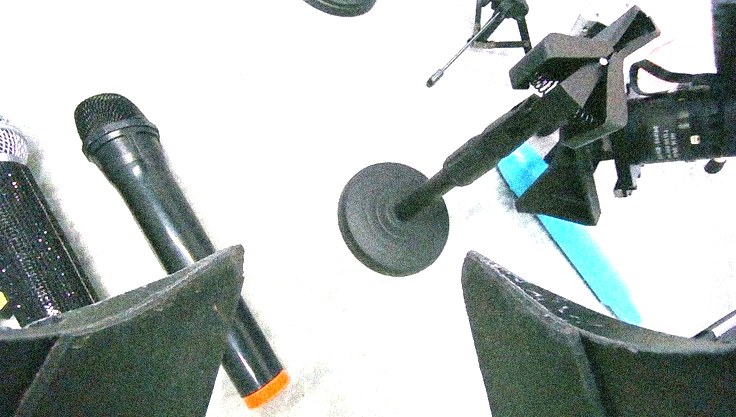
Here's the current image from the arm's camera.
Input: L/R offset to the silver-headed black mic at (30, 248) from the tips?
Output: 19.7 cm left
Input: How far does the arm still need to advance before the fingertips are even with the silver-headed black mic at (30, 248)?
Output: 4.1 cm
